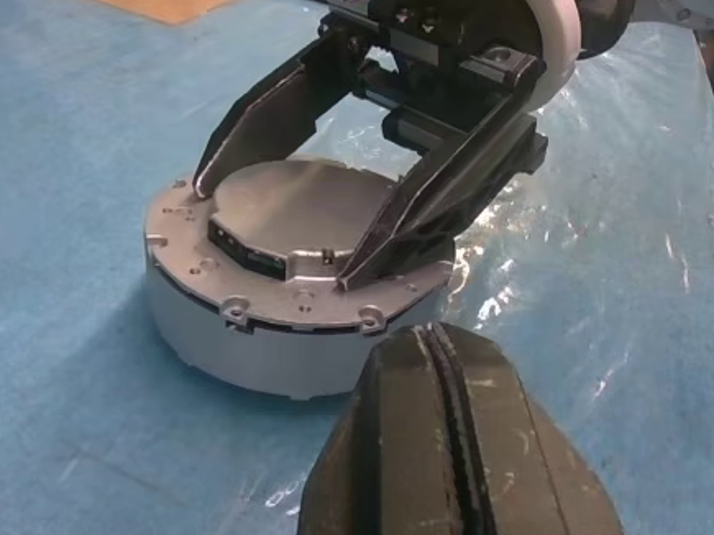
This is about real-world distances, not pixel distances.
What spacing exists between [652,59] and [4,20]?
48.5 cm

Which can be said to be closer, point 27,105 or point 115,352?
point 115,352

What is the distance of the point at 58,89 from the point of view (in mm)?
312

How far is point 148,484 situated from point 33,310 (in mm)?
75

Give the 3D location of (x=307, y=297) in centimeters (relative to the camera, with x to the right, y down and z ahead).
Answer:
(-1.3, 0.8, 17.2)

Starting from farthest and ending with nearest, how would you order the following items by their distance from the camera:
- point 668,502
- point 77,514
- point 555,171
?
point 555,171 > point 668,502 > point 77,514

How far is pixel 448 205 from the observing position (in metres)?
0.17

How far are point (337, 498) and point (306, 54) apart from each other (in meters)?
0.17

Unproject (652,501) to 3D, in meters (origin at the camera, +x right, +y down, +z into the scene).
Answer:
(0.089, 0.071, 0.190)

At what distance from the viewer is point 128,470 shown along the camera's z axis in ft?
0.54

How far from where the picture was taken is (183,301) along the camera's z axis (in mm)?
174

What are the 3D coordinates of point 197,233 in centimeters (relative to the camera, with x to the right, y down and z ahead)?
(-4.7, -1.0, 18.9)

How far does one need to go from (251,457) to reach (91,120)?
195mm

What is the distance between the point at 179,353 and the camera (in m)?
0.19

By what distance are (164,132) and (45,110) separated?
5.5cm

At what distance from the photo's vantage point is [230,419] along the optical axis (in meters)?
0.18

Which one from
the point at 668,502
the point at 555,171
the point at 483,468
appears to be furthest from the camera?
the point at 555,171

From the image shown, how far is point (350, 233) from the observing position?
18.3 cm

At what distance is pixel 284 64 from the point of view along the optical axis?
8.42 inches

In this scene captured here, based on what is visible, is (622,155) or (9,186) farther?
(622,155)

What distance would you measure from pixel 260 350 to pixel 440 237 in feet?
0.20

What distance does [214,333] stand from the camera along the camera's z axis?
0.17m

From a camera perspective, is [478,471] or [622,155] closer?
[478,471]
